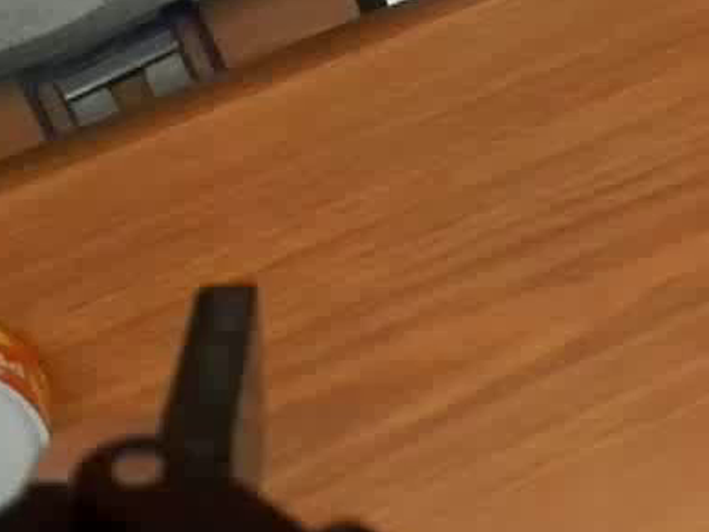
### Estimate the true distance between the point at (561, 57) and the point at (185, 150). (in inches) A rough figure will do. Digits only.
6

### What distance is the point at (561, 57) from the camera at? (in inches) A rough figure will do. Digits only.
19

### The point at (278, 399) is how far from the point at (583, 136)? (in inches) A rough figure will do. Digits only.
6

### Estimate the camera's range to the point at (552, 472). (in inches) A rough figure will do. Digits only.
21

